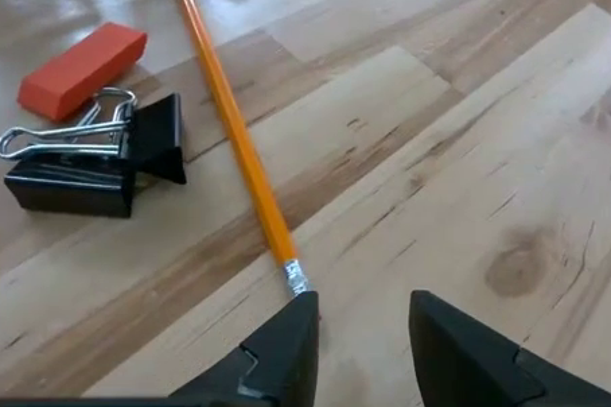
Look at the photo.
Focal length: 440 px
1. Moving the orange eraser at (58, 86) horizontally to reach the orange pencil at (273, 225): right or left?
Right
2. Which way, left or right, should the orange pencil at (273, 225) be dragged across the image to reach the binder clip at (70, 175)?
Left
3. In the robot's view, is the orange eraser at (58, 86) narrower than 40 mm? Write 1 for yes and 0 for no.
1
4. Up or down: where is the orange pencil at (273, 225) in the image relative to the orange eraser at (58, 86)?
Down
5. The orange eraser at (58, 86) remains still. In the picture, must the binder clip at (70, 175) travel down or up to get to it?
Up
